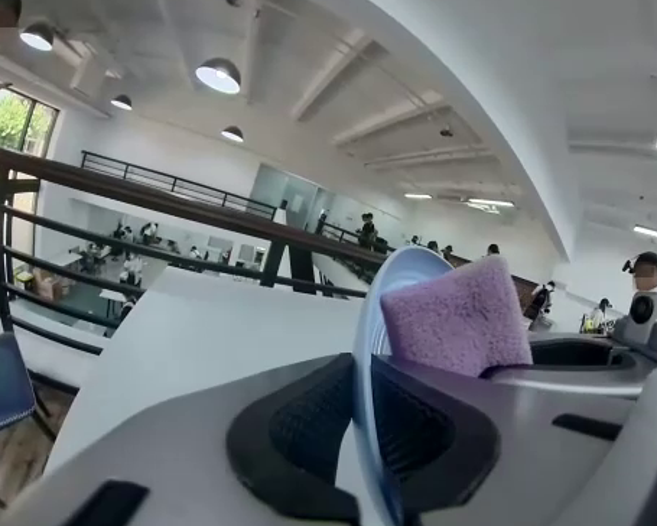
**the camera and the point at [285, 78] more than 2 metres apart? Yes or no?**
yes

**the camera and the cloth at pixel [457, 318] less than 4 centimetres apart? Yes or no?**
no

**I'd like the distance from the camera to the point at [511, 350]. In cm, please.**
That's 7.3 centimetres.

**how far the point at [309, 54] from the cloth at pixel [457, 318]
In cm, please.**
It's about 458.4 centimetres.

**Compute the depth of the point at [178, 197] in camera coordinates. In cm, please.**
71.9 centimetres.

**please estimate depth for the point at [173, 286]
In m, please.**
Its depth is about 0.579 metres.

